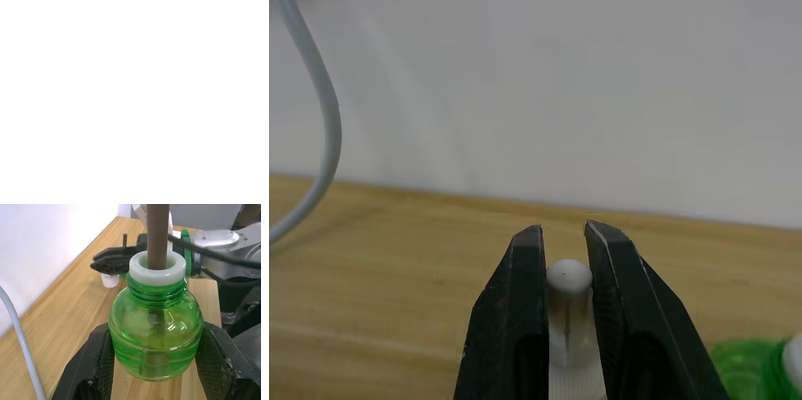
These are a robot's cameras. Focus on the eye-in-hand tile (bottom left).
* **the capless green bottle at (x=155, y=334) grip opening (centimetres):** 4.1
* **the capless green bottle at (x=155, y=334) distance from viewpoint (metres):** 0.070
